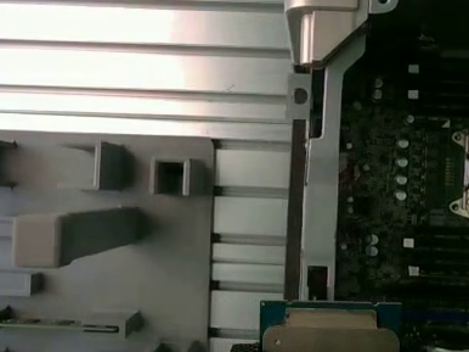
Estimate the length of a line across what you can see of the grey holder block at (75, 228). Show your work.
True span ≈ 2.8 cm
Edges: (74, 212), (78, 257)
Span in the image = √((78 − 74)² + (257 − 212)²) = 45 px
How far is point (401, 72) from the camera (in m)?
0.38
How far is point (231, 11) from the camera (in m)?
0.41
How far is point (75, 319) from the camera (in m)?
0.40
